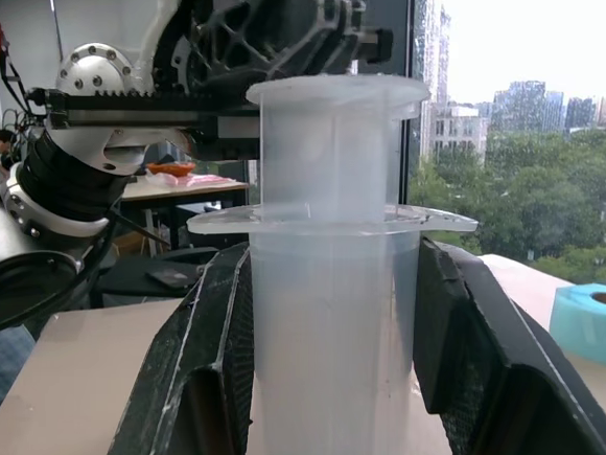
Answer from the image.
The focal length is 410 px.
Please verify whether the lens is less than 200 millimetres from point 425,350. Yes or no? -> yes
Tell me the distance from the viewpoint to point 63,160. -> around 22.9 centimetres
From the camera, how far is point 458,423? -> around 6.9 centimetres
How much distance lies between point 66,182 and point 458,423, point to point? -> around 24.1 centimetres
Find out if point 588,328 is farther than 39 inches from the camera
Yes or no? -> no
